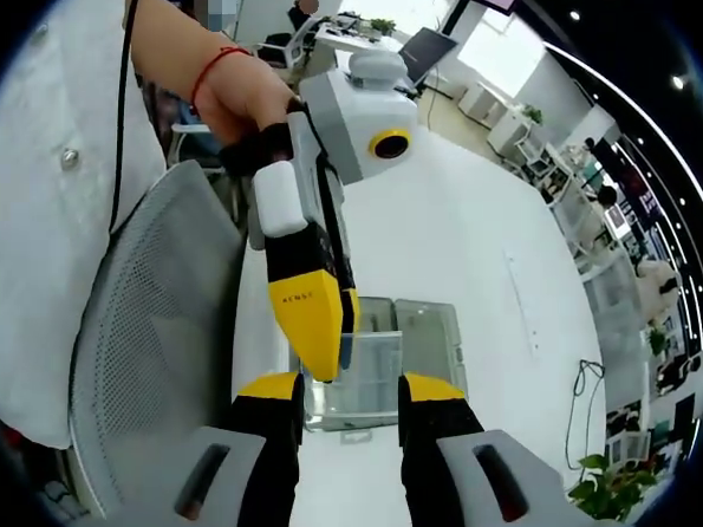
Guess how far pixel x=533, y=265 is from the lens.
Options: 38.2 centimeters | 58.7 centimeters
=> 58.7 centimeters
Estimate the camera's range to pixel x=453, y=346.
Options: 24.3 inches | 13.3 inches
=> 13.3 inches
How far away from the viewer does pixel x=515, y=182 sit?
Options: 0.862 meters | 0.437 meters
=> 0.862 meters
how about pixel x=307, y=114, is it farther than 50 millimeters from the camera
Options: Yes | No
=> Yes
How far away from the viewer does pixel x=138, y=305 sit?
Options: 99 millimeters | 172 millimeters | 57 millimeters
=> 172 millimeters
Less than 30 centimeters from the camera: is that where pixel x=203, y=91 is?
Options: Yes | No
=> Yes
